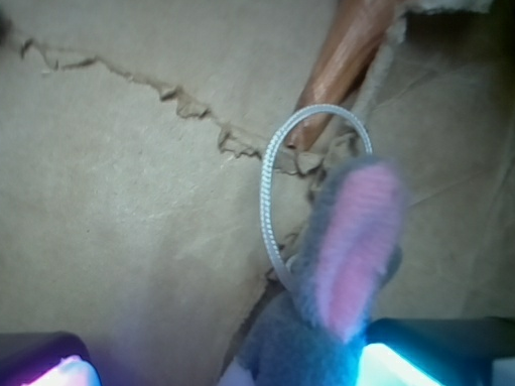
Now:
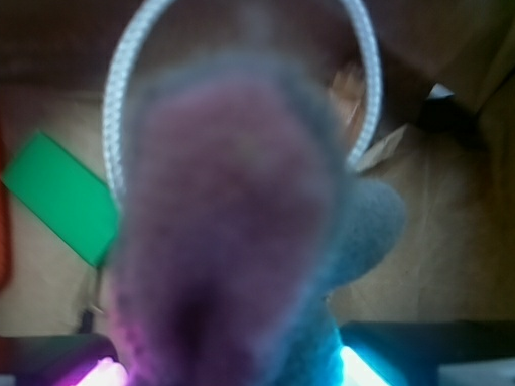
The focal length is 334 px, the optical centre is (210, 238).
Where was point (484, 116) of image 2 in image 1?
out of view
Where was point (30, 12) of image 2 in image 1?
out of view
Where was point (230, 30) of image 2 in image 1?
out of view
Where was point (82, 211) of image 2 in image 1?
out of view
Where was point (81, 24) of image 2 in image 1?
out of view
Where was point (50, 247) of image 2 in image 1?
out of view
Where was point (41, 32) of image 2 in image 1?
out of view
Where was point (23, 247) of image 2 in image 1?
out of view
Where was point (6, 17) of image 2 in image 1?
out of view
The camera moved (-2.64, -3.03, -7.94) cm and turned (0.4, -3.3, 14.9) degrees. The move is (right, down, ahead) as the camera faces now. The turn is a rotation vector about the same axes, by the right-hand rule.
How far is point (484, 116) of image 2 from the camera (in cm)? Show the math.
Match in image 1: out of view, so can't triangulate
Depth by eye ≈ 11.2 cm
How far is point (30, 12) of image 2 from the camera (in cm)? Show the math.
Match in image 1: out of view, so can't triangulate
Depth by eye ≈ 13.2 cm
